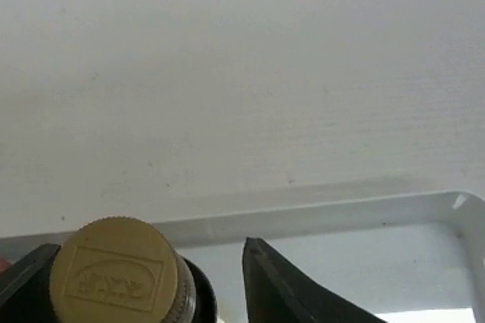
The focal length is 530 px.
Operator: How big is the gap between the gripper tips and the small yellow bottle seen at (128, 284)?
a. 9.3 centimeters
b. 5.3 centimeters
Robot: b.
